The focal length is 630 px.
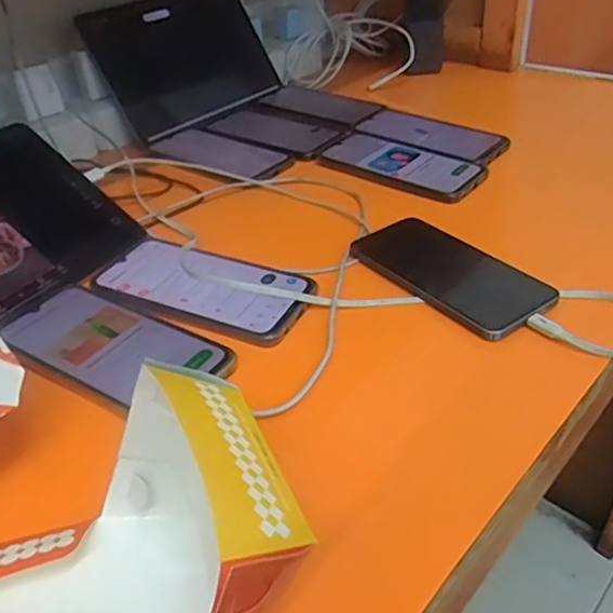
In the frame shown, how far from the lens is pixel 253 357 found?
0.44m

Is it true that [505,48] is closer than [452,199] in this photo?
No

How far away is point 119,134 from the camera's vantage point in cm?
73.4

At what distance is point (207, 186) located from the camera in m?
0.65

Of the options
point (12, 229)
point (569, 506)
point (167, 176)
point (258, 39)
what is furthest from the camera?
point (569, 506)

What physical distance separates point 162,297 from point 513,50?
650mm

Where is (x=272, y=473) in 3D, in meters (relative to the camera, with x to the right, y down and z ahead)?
(-0.014, 0.068, 0.257)

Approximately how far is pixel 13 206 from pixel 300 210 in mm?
252

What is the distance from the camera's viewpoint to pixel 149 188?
2.163ft

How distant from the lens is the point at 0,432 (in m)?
0.40

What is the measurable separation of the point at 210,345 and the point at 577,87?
0.68 metres

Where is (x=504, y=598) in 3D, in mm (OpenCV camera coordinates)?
(347, 512, 1103)

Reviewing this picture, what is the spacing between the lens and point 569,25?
1.25 m

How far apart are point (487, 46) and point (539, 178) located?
0.24 m

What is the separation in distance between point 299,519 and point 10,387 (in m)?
0.20

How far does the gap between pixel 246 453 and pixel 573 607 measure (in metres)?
1.08

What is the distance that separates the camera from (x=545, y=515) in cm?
121.3

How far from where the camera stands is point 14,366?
1.169 feet

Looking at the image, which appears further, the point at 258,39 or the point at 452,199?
the point at 258,39

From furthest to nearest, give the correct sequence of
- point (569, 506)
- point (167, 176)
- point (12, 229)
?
point (569, 506), point (167, 176), point (12, 229)

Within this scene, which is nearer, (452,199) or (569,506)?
(452,199)

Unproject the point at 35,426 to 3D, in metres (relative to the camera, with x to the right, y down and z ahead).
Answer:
(-0.172, 0.076, 0.401)

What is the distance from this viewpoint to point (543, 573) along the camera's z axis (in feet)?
3.73
